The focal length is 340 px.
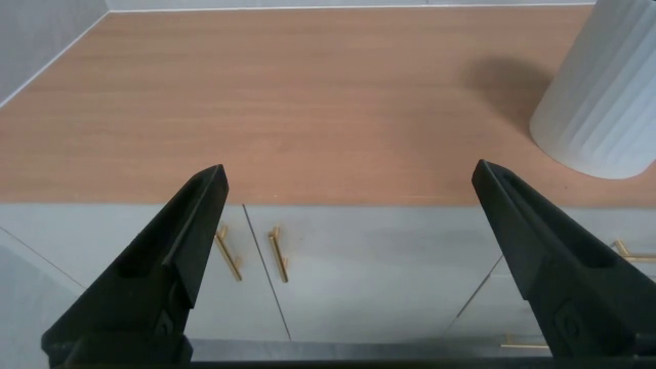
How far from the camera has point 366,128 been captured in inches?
20.07

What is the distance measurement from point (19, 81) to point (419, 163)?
0.724 m

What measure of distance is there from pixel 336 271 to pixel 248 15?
0.625 metres

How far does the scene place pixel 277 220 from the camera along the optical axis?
47.2 cm

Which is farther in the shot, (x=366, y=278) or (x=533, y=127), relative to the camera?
(x=366, y=278)

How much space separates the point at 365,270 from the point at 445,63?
1.407 ft

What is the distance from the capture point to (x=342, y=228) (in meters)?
0.485

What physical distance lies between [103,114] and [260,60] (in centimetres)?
28.9

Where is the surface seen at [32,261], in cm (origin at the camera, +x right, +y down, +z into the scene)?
(-55.8, 14.1, 61.7)

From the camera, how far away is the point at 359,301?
0.764 meters

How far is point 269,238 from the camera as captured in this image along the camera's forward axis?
0.518 m

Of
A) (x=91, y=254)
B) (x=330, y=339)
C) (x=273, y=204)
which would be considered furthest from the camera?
(x=330, y=339)

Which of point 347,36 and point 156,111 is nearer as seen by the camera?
point 156,111

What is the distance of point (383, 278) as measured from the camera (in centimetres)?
64.6

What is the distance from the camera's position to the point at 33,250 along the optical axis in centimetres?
57.3

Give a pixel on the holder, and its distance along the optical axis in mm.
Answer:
(605, 92), 378 mm

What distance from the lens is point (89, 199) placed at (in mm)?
427

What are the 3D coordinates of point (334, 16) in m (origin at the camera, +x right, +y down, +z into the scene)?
(0.015, -0.406, 0.791)
